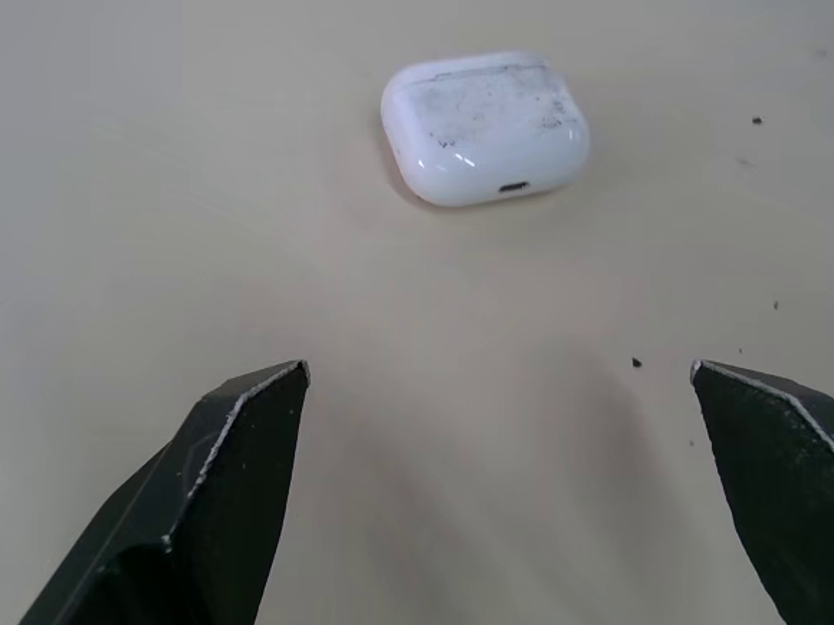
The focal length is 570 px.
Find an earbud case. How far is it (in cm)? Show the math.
Pixel: (485, 127)
Opposite edges: (390, 145), (579, 109)
Span in the image = sqrt((579 - 390)**2 + (145 - 109)**2) = 192 px
Actual span ~ 4.9 cm
Distance from the camera = focal length * actual span / span in the image = 570 * 4.9 / 192 = 14.5 cm
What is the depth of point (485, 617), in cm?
9.8
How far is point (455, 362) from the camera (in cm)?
12.2
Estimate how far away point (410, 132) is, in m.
0.138
